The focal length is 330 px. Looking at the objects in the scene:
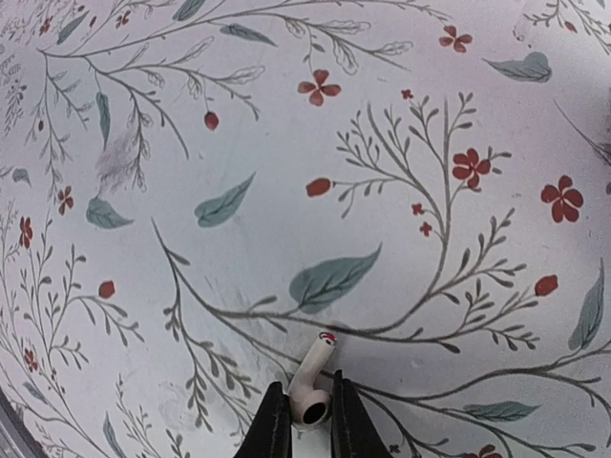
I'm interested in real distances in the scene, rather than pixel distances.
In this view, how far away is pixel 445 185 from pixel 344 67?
5.4cm

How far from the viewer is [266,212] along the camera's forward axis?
10.8 centimetres

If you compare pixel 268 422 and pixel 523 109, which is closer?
pixel 268 422

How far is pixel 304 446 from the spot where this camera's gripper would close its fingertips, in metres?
0.026

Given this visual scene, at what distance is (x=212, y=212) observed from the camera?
4.42 inches

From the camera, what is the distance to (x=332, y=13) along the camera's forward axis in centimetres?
10.8

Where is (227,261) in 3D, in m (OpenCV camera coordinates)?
(-0.027, 0.012, 0.110)

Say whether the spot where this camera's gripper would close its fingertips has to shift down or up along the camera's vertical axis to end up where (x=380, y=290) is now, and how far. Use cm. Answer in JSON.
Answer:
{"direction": "up", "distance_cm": 3.3}

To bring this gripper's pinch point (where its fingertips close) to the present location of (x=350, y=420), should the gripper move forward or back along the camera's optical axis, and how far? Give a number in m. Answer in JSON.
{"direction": "back", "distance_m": 0.025}

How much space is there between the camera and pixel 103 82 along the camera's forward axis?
5.24 inches

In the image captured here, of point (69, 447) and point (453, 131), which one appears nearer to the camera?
point (453, 131)

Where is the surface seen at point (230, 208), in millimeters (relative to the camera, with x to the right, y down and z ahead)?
(-26, -6, 111)

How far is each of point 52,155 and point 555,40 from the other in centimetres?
24.5

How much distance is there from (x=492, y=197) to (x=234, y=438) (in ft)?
0.411

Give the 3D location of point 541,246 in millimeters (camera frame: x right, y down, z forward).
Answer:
(76, 6, 87)

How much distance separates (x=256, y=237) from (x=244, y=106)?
48 millimetres

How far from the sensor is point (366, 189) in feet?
0.332

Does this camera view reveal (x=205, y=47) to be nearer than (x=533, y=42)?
No

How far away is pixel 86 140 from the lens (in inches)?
5.19

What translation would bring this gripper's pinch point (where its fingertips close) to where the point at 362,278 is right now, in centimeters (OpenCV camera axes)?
(1.6, -3.6, 0.6)

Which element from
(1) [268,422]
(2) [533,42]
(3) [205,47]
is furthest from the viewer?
(3) [205,47]

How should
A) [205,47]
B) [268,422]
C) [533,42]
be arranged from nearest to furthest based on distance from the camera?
[268,422] < [533,42] < [205,47]

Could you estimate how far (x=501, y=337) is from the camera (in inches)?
3.46

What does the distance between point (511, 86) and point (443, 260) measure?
0.220ft

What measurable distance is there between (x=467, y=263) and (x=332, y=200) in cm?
4.7

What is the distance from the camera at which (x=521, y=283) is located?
8.8 cm

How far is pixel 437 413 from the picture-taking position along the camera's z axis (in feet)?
0.295
